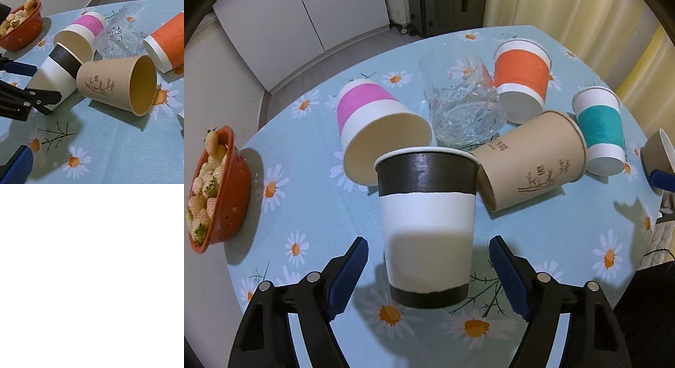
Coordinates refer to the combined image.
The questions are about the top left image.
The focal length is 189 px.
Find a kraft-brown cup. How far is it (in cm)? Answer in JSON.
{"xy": [115, 84], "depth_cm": 20.0}
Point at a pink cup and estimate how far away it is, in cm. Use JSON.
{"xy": [89, 24], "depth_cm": 30.3}
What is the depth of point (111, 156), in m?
0.213
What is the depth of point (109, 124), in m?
0.241
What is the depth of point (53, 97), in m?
0.233
